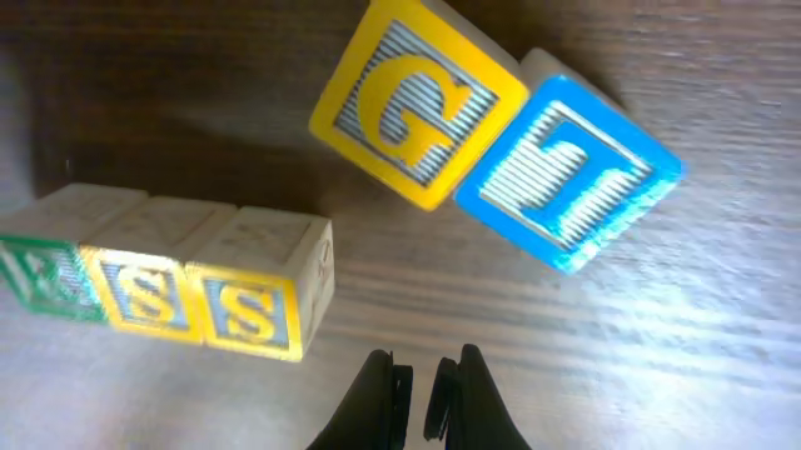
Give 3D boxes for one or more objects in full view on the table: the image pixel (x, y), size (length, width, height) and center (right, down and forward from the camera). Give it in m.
- yellow letter block: [265, 280], [0.030, 0.030, 0.031], [-0.037, 0.015, 0.119] m

